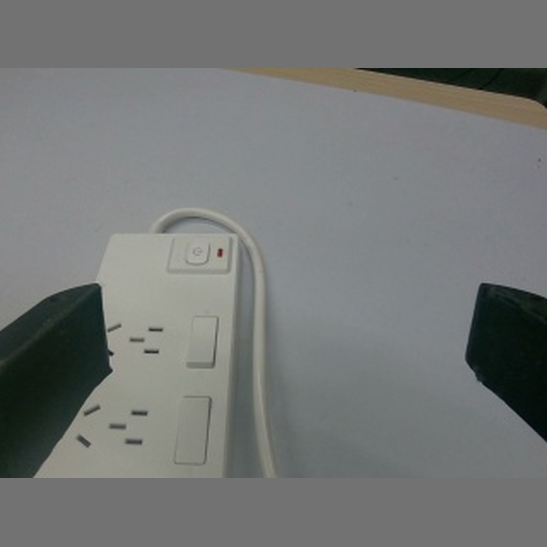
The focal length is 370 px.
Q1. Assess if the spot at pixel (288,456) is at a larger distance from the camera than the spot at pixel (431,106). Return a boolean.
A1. false

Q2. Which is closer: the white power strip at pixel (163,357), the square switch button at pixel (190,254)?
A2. the white power strip

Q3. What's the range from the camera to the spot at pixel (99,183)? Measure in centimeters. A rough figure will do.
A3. 30 centimeters

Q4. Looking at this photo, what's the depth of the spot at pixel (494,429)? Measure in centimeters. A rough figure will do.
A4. 20 centimeters

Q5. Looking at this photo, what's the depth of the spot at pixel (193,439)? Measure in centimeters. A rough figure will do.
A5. 17 centimeters

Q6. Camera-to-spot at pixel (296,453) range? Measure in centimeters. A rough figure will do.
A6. 19 centimeters

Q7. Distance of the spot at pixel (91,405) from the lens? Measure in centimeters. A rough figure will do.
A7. 17 centimeters

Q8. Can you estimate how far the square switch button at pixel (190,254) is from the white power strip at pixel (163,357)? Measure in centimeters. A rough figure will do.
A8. 7 centimeters

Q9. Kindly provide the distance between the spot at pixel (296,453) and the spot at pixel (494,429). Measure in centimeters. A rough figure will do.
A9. 10 centimeters

